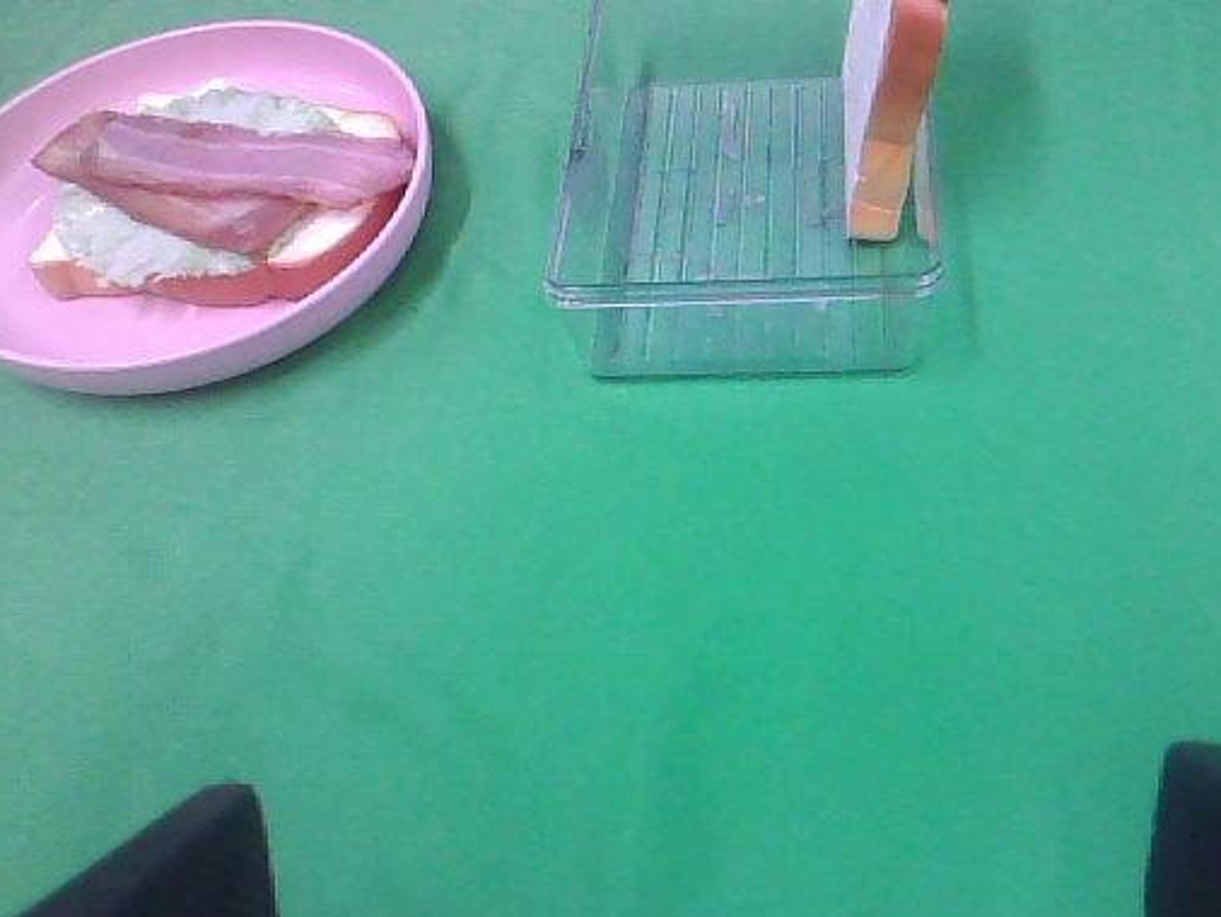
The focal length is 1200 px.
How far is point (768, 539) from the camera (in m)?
0.387
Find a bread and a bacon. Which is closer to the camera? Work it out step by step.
Bread: at (894, 47), depth: about 39.0 cm
Bacon: at (133, 150), depth: about 47.8 cm
Depths: 39.0 < 47.8
Closer to the camera: bread
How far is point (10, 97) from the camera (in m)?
0.569
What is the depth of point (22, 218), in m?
0.502
